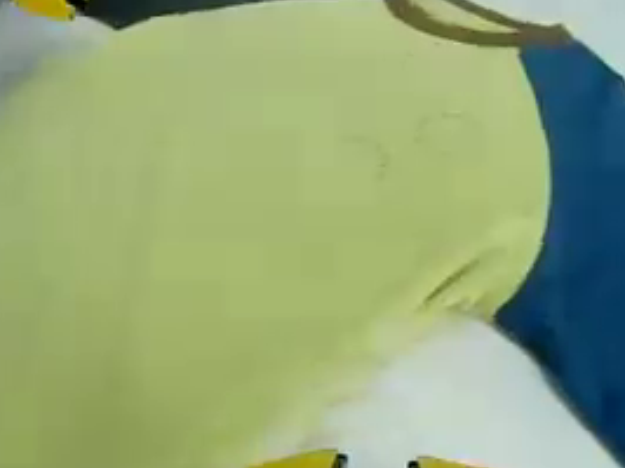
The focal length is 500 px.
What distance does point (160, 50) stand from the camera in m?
0.331

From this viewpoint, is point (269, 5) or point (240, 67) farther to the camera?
point (269, 5)

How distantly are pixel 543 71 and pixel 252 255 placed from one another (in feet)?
0.623

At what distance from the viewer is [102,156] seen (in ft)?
0.848

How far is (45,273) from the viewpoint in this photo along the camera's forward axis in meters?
0.208

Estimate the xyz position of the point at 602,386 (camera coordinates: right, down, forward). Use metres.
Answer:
(0.093, 0.051, 0.137)

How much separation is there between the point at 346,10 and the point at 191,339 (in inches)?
9.91

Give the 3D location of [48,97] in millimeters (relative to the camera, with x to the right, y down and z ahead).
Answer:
(-198, -99, 321)

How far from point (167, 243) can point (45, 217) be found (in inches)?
3.25

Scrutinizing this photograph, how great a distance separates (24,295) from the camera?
202 millimetres

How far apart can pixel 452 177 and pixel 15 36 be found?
0.485 m

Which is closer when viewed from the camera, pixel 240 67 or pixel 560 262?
pixel 560 262

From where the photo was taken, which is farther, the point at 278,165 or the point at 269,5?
the point at 269,5

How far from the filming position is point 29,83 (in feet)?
1.131

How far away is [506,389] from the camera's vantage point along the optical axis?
5.76 inches

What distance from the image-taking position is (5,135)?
0.298m

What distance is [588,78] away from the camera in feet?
0.785

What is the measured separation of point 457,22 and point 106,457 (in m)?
0.309

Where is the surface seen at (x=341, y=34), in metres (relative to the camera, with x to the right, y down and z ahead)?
(0.017, -0.128, 0.300)

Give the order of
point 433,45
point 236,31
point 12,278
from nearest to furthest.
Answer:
point 12,278, point 433,45, point 236,31

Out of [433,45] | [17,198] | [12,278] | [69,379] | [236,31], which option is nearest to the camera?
[69,379]

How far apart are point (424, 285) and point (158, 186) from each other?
0.136m

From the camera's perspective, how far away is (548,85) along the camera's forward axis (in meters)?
0.240
